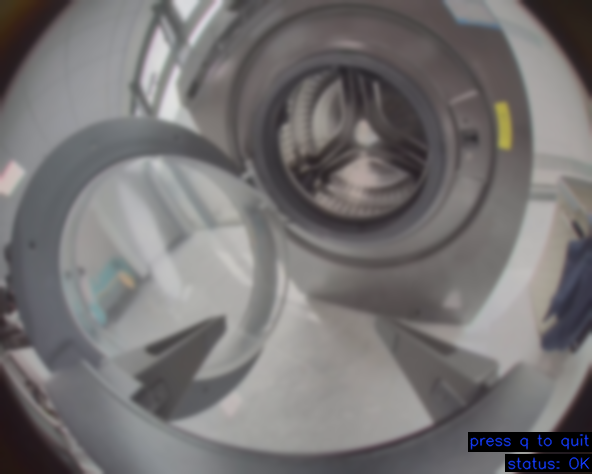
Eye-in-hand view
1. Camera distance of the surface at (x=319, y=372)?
37.4 centimeters
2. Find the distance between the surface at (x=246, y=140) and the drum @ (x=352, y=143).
32.4 centimeters
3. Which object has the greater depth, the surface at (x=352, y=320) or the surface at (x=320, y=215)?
the surface at (x=352, y=320)
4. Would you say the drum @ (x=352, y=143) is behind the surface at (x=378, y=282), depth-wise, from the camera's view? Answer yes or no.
yes
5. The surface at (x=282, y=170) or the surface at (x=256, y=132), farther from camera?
the surface at (x=282, y=170)
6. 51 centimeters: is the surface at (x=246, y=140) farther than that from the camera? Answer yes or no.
no
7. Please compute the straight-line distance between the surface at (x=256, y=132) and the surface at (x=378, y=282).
40.4 centimeters
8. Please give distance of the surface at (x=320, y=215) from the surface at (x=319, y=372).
43.8 centimeters
